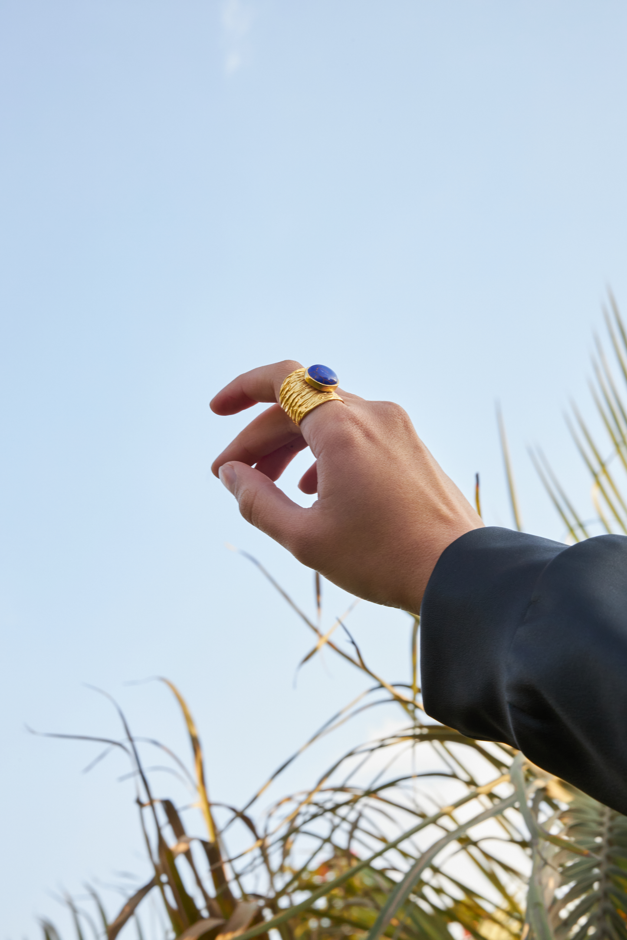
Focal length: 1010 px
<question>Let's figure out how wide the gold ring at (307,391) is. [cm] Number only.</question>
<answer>2.1</answer>
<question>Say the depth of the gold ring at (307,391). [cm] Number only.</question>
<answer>49.7</answer>
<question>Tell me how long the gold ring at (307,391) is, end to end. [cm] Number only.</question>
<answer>3.1</answer>
